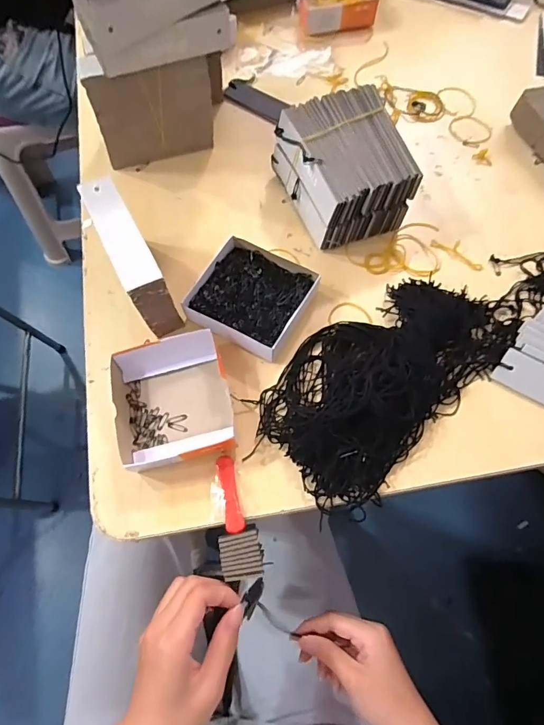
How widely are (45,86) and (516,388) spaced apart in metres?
0.994

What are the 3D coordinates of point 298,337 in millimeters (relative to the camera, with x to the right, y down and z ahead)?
(24, -22, 423)

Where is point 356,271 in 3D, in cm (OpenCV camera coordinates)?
(8.8, -9.3, 45.6)

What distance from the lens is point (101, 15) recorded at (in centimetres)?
38.2

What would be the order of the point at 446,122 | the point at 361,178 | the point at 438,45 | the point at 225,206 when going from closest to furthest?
1. the point at 361,178
2. the point at 225,206
3. the point at 446,122
4. the point at 438,45

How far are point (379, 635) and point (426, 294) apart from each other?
31.7 centimetres

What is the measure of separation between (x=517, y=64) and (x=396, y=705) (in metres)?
0.755

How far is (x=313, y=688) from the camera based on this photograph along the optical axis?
16.72 inches

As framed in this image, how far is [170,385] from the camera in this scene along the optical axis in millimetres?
399

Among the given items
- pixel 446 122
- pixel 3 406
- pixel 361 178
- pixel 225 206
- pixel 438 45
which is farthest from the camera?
pixel 3 406

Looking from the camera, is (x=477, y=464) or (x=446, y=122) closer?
(x=477, y=464)

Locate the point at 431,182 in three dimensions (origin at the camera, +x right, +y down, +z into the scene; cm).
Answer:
(18.1, -20.3, 50.7)

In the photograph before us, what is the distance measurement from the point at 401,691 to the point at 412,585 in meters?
0.704

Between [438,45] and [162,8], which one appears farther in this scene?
[438,45]

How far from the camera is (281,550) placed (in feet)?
1.717

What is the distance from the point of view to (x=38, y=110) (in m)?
0.895

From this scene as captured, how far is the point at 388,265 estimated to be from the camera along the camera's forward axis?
457mm

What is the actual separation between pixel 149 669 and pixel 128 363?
252mm

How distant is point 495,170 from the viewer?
0.516 m

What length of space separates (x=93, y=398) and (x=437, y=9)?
2.307 feet

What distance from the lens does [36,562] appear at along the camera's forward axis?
974mm

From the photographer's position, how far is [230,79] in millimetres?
580

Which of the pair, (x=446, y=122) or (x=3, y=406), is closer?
(x=446, y=122)
